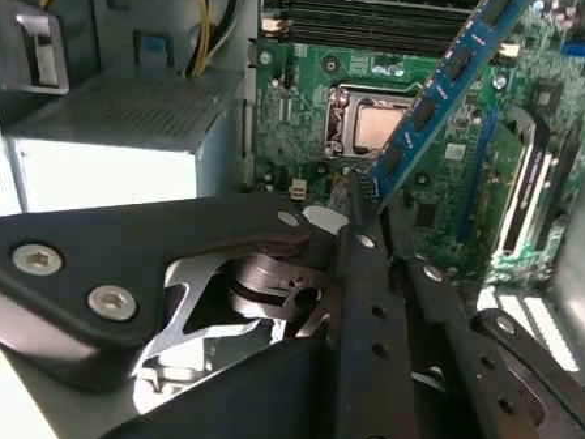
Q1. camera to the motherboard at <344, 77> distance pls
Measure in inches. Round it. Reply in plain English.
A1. Looks like 14 inches.

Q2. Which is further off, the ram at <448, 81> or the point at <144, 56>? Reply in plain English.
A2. The point at <144, 56> is the farther one.

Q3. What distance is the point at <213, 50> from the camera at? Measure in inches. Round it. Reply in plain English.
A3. 13 inches or so.

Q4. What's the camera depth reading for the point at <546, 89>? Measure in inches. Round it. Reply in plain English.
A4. It's about 13 inches away.

